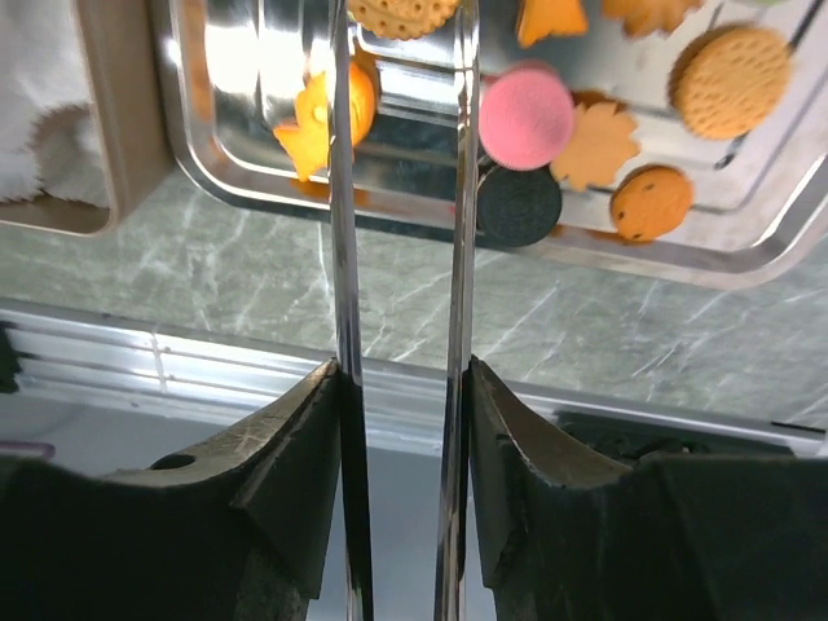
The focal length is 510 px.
Prompt: Between the dark round near (519, 203) and the pale studded round near (731, 84), which would min() with key set to pixel x return, the dark round near (519, 203) or the pale studded round near (731, 84)?
Response: The dark round.

Prompt: Spin the picture half a turn in its own plane. Which side of the pale studded round near (731, 84) is the orange figure-shaped cookie near (547, 25) on then, left or right?
Response: Right.

